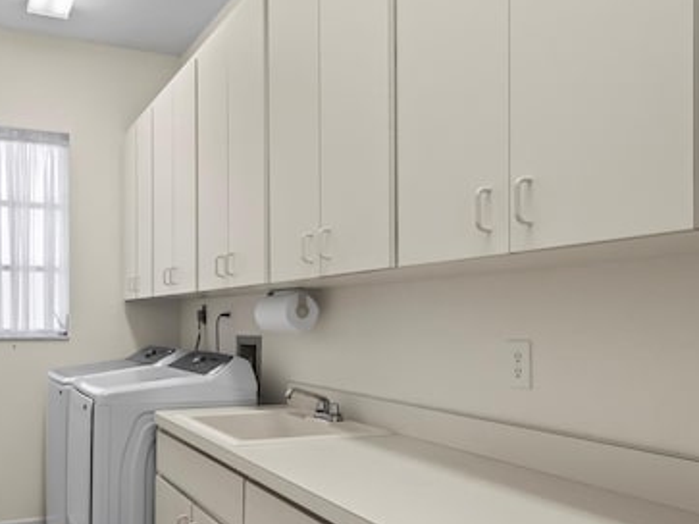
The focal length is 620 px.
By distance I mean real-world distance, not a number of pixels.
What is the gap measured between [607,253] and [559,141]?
0.85 feet

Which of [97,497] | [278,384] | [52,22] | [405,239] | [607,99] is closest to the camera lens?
[607,99]

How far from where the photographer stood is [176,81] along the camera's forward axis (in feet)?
9.45

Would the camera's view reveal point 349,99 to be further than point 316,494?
Yes

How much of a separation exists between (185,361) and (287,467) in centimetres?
159

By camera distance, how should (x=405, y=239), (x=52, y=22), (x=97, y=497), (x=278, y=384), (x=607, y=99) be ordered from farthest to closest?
(x=52, y=22) > (x=278, y=384) > (x=97, y=497) > (x=405, y=239) > (x=607, y=99)

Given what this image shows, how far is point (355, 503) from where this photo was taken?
117 centimetres

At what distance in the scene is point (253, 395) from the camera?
8.42ft

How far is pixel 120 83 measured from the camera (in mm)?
3725

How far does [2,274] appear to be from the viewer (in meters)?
3.27

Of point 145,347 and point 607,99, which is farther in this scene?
point 145,347

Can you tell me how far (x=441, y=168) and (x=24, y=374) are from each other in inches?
115

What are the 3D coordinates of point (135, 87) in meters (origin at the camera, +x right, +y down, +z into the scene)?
(-1.33, -1.08, 3.78)

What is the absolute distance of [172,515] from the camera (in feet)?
6.66

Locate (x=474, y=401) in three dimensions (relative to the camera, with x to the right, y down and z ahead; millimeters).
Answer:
(320, 372, 1690)

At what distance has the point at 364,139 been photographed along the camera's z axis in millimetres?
1620

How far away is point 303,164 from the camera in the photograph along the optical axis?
187 centimetres

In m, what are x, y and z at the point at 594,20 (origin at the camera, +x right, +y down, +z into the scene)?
(0.38, -0.38, 1.11)

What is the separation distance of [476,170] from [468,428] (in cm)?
73

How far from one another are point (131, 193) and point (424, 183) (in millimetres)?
2485

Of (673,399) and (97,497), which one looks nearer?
(673,399)

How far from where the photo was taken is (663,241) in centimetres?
110

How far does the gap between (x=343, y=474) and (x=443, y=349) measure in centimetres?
54
